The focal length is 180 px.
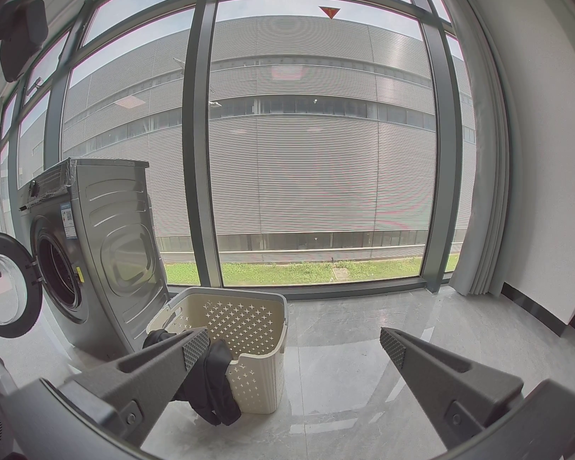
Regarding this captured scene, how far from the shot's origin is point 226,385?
36.8cm

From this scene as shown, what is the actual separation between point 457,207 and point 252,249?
1.293 metres

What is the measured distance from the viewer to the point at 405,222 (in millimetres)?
1068

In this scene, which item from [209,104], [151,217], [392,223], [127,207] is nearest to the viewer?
[127,207]

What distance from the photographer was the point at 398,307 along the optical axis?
947 millimetres

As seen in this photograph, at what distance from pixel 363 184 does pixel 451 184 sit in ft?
1.880

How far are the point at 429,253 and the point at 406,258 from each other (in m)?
0.174

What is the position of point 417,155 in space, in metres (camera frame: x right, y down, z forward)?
(0.803, -0.468, 0.953)

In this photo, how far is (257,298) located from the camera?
1.913ft

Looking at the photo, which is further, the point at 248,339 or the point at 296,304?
the point at 296,304

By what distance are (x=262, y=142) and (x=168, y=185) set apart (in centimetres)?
60.4

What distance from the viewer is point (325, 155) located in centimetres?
94.6

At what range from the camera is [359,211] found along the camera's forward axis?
3.402ft

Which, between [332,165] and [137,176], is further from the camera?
[332,165]

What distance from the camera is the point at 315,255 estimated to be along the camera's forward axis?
110.0cm

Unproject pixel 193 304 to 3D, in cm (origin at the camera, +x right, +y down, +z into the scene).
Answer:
(-34.3, 27.0, 59.8)

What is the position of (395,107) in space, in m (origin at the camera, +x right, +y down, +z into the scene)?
(0.632, -0.727, 0.871)

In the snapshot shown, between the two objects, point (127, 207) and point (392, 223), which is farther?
point (392, 223)

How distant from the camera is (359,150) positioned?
0.941m

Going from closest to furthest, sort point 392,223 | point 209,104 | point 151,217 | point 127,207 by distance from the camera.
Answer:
point 127,207 → point 151,217 → point 209,104 → point 392,223

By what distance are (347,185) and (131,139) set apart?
1.367 metres

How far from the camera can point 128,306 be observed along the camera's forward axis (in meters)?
0.535

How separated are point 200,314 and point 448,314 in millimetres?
1306
